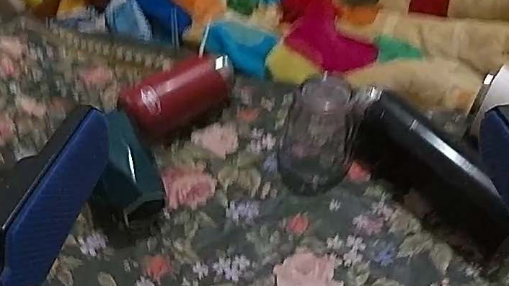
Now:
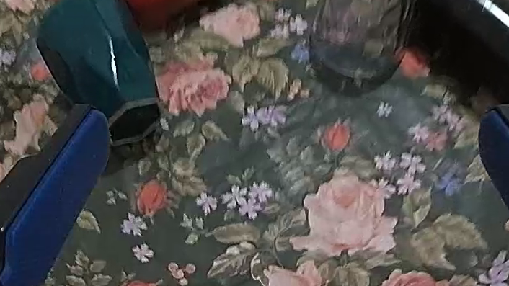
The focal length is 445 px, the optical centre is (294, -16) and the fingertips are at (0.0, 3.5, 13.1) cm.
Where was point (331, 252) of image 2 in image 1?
out of view
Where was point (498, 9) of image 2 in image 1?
[426, 129]
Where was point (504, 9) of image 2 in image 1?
[431, 129]
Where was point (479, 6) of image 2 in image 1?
[407, 127]
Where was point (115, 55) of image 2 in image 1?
[133, 162]
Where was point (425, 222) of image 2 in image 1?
[365, 284]
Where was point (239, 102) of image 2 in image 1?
[223, 199]
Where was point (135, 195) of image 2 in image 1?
[145, 264]
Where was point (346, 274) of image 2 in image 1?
out of view
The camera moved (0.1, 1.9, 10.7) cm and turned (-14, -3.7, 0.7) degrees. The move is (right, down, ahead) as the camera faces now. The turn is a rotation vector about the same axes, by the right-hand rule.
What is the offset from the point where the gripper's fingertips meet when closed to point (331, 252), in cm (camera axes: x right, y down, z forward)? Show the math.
Same point in image 1: out of view, so can't triangulate
Depth ≈ 22.0 cm
Right of the camera ≈ 2.1 cm
Down from the camera ≈ 15.3 cm
Offset = (right, down, depth) - fingertips = (2.1, 15.3, 22.0) - (0.0, 3.5, 13.1) = (2.1, 11.8, 8.9) cm
Between the fingers? no
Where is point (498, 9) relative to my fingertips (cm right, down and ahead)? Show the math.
Same point in image 1: (426, 129)
Lens distortion: too large to triangulate
Depth ≈ 28.7 cm
Right of the camera ≈ 14.2 cm
Down from the camera ≈ 1.7 cm
Offset = (right, down, depth) - fingertips = (14.2, 1.7, 28.7) - (0.0, 3.5, 13.1) = (14.2, -1.8, 15.6) cm
Between the fingers? no
